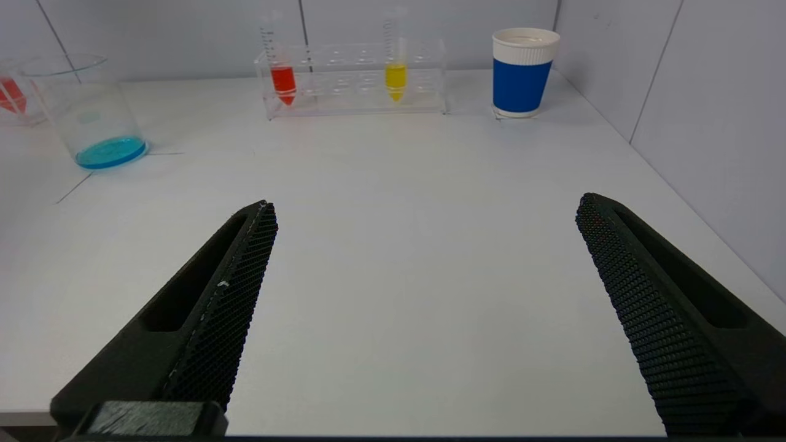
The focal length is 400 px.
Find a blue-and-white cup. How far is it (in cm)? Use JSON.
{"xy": [525, 45], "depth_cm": 44.3}
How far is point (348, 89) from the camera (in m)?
0.59
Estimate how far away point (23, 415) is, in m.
0.23
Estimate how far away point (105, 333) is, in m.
0.27
